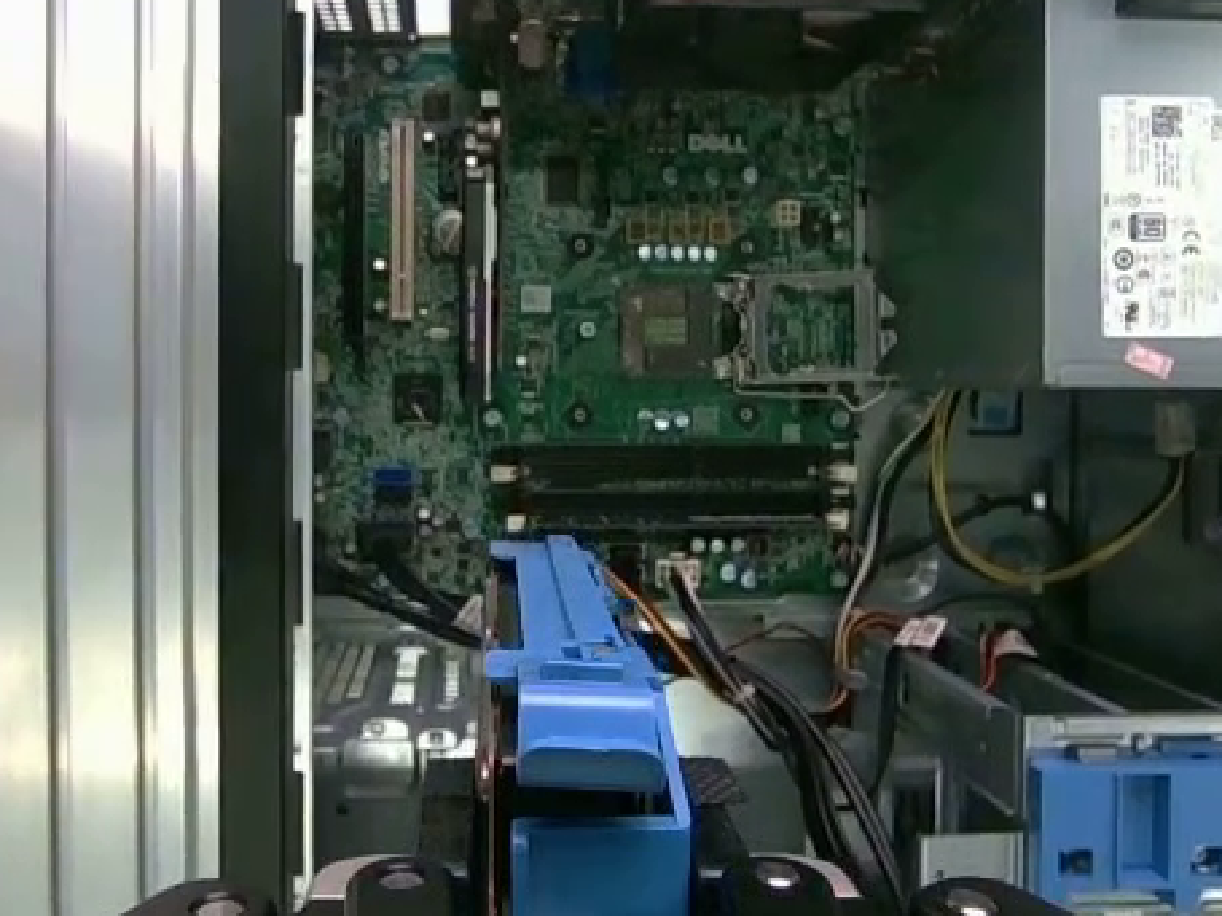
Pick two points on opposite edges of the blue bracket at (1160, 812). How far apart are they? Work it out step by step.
True span: about 4.6 cm
Endpoints: (1160, 748), (1160, 898)
Span in the image = 898 - 748 = 150 px
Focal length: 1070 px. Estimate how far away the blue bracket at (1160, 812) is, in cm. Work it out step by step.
Depth = focal length * true span / span in the image = 1070 * 4.6 / 150 = 32.8 cm
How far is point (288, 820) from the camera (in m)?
0.32
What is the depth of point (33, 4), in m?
0.49
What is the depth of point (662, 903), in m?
0.13
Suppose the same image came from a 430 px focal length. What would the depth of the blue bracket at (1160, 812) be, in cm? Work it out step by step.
Depth = focal length * true span / span in the image = 430 * 4.6 / 150 = 13.2 cm
